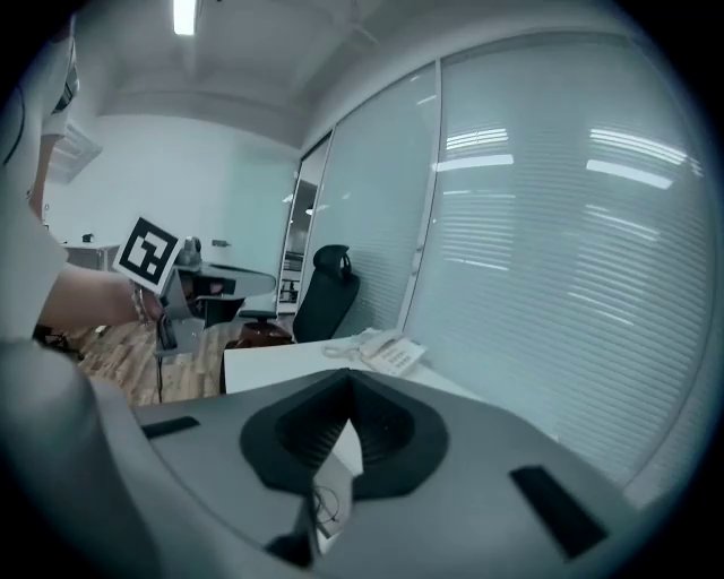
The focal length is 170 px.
Prompt: For pixel (351, 346) and pixel (321, 250), whose distance to the camera is larger? Reply in plain English.
Response: The more distant is pixel (321, 250).

Prompt: Which is farther from the spot the photo was taken from, pixel (261, 161) or pixel (358, 270)? Reply in plain English.
Response: Probably pixel (261, 161).

Prompt: Estimate the distance from the camera to pixel (308, 303). Reply in plain English.
Response: 40.9 in, roughly.

Prompt: Does the gap between the lens and pixel (306, 316) exceed 20 in?
Response: Yes

Prompt: How far is pixel (404, 199) located from pixel (321, 250)? Reply in plain English.
Response: About 21.3 in, straight-line.

Prompt: How far is pixel (308, 303) away from pixel (351, 346)? Reply in plain English.
Response: Best guess: 21.5 in.

